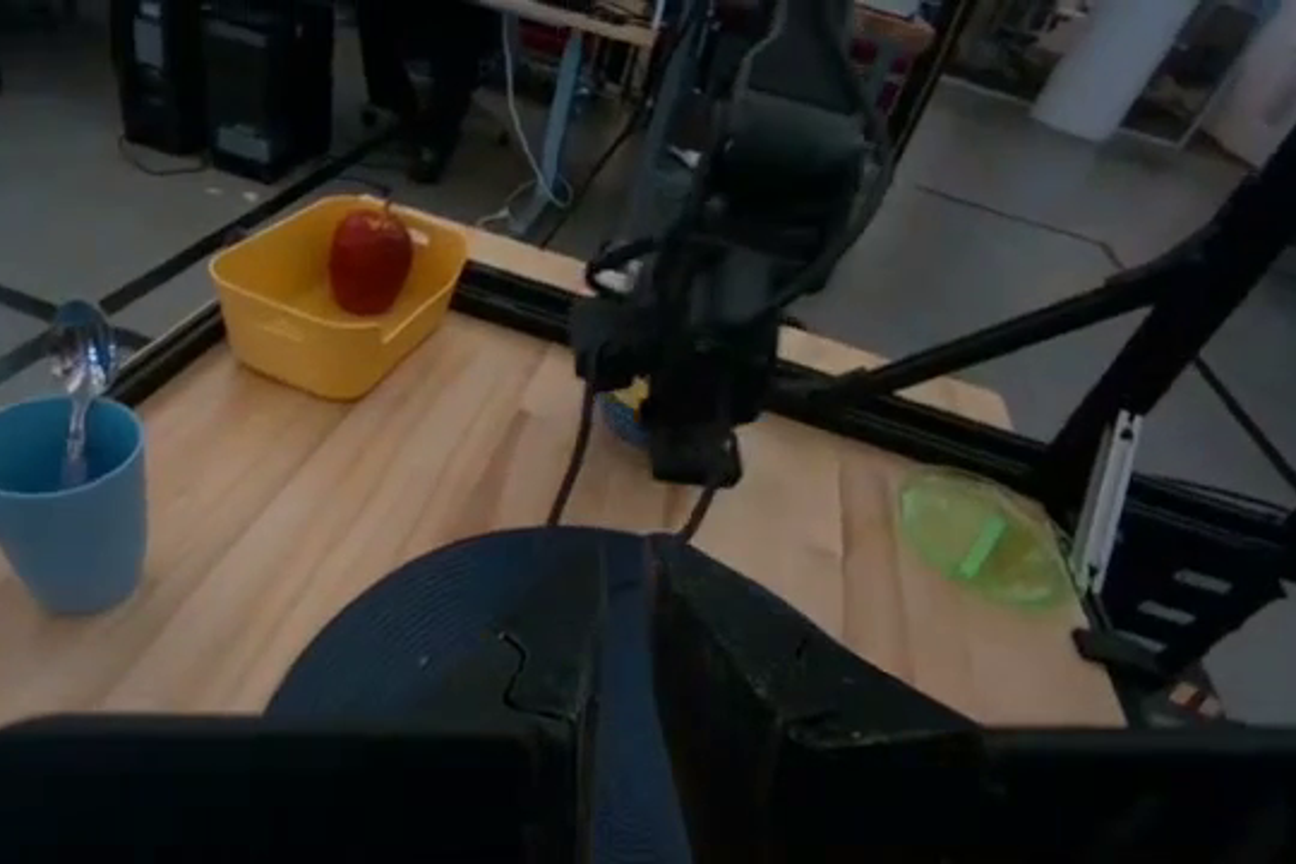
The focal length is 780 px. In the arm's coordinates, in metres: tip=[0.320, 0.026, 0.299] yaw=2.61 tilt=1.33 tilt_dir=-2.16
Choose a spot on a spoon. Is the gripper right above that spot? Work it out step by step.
Spoon: pixel (85, 356)
Spot straight below the gripper: below the picture
Offset right in the picture: about -0.222 m
Offset up in the picture: about 0.265 m
Picture right, in the arm's axes = (cos(yaw), sin(yaw)) = (cos(2.61), sin(2.61)) = (-0.862, 0.507)
Picture up, in the arm's axes = (-sin(yaw), cos(yaw)) = (-0.507, -0.862)
Move = offset right * picture right + offset up * picture up = -0.222 * (-0.862, 0.507) + 0.265 * (-0.507, -0.862) = (0.057, -0.341) m
Target = tip + move = (0.320, 0.026) + (0.057, -0.341) = (0.377, -0.315) m
Distance to move = sqrt(0.057^2 + (-0.341)^2) = 0.346 m
Lined up (within 0.02 m)? 0.346 >= 0.02, so no
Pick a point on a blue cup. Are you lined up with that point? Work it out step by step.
Blue cup: pixel (68, 531)
Spot straight below the gripper: below the picture
Offset right in the picture: about -0.207 m
Offset up in the picture: about 0.203 m
Picture right, in the arm's axes = (cos(yaw), sin(yaw)) = (cos(2.61), sin(2.61)) = (-0.862, 0.507)
Picture up, in the arm's axes = (-sin(yaw), cos(yaw)) = (-0.507, -0.862)
Move = offset right * picture right + offset up * picture up = -0.207 * (-0.862, 0.507) + 0.203 * (-0.507, -0.862) = (0.076, -0.280) m
Target = tip + move = (0.320, 0.026) + (0.076, -0.280) = (0.396, -0.254) m
Distance to move = sqrt(0.076^2 + (-0.280)^2) = 0.290 m
Lined up (within 0.02 m)? 0.290 >= 0.02, so no
